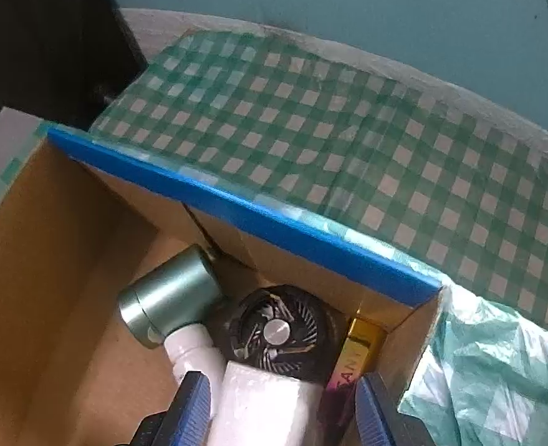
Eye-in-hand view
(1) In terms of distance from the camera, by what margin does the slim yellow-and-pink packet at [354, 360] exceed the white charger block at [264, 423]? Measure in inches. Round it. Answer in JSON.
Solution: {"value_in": 2}
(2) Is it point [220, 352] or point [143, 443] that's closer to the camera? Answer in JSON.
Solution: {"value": "point [143, 443]"}
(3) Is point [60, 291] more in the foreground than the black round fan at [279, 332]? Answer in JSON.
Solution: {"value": false}
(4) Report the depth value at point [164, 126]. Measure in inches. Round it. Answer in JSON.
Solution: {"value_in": 31}
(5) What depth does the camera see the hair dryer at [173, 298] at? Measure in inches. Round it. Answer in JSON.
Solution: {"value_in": 8}
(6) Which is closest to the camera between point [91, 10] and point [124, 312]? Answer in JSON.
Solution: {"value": "point [124, 312]"}
